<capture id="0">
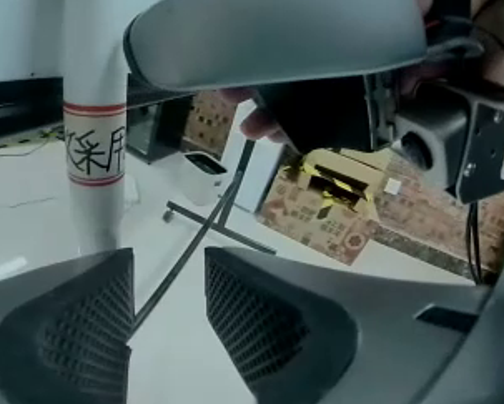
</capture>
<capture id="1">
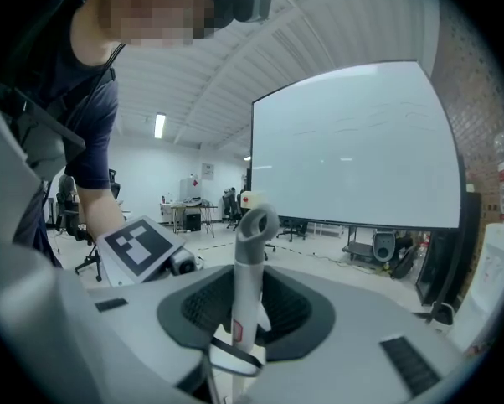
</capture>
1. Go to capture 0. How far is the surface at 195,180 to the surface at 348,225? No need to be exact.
Roughly 3 ft.
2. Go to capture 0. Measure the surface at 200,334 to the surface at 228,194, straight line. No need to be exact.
Just about 2 ft.
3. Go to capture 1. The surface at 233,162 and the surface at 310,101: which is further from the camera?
Probably the surface at 233,162.
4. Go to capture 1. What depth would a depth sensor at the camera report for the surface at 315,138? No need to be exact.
The camera is 2 ft from the surface at 315,138.
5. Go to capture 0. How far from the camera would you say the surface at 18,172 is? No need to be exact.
It's roughly 3 ft from the lens.
